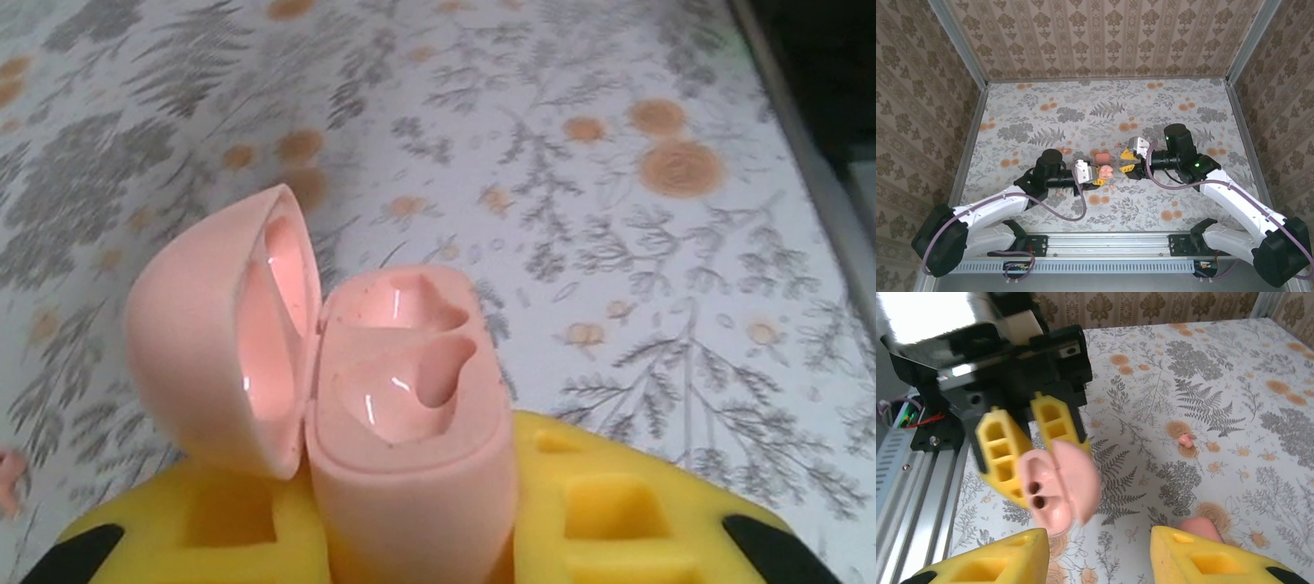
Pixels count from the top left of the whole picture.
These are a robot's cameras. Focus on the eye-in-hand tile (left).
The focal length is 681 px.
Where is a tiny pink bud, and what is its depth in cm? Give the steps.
Location: (8, 477)
Opposite edges: (4, 448), (4, 516)
Apparent span = 516 - 448 = 68 px
Real span: about 2.8 cm
Distance from the camera = focal length * real span / apparent span = 681 * 2.8 / 68 = 28.0 cm
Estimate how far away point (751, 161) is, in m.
0.327
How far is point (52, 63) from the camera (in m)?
0.546
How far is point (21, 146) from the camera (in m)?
0.467
